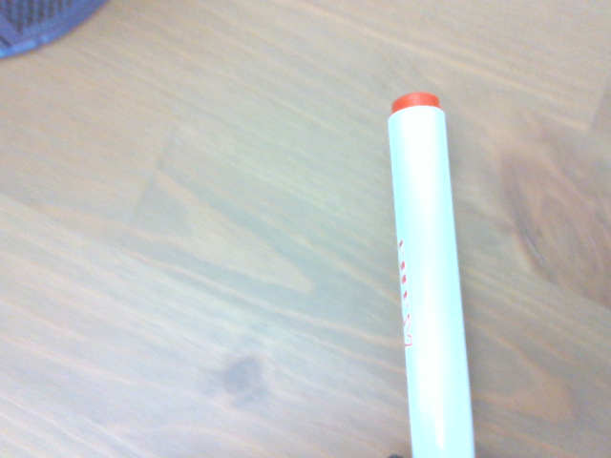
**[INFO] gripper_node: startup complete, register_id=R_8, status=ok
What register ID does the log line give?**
The log line gives the register ID as R_8.

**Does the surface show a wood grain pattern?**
Yes, it does.

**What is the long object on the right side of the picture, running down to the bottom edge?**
It is a white marker with a red-orange end.

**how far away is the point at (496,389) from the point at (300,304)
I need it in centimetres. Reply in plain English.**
roughly 6.2 centimetres

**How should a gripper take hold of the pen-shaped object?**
Gently, across its barrel.

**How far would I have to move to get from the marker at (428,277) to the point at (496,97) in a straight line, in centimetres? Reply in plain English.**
I get 6.6 centimetres.

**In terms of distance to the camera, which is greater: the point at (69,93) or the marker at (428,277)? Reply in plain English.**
It's the point at (69,93).

